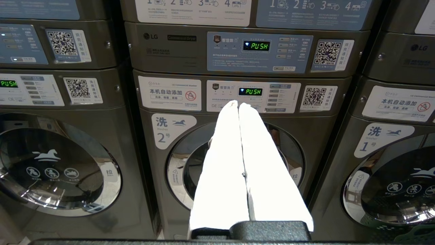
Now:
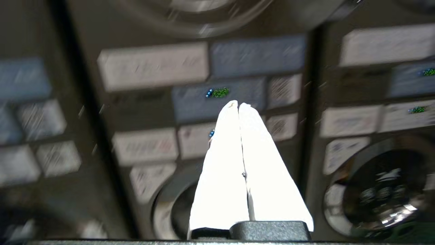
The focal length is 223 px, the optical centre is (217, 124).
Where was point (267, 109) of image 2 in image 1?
[309, 72]
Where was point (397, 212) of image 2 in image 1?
[422, 211]
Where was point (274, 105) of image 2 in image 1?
[317, 70]
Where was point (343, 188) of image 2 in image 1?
[367, 176]
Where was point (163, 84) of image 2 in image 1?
[198, 25]
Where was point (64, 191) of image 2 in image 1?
[85, 124]
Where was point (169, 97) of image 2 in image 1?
[203, 42]
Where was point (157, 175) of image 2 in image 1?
[177, 126]
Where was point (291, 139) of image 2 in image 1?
[326, 112]
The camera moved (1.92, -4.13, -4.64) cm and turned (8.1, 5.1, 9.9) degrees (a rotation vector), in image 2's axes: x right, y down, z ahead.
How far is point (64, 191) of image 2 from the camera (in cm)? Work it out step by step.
In image 1: (85, 124)
Lens distortion: small
Corrected for the turn = (85, 124) rotated by (-8.1, -5.1, -9.9) degrees = (59, 183)
Disparity in y = 183 - 191 = -8 px, too small to triangulate
Estimated depth ≈ 75.2 cm
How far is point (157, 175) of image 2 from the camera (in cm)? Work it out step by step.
In image 1: (177, 126)
Lens distortion: small
Corrected for the turn = (177, 126) rotated by (-8.1, -5.1, -9.9) degrees = (159, 167)
Disparity in y = 167 - 175 = -8 px, too small to triangulate
Estimated depth ≈ 77.5 cm
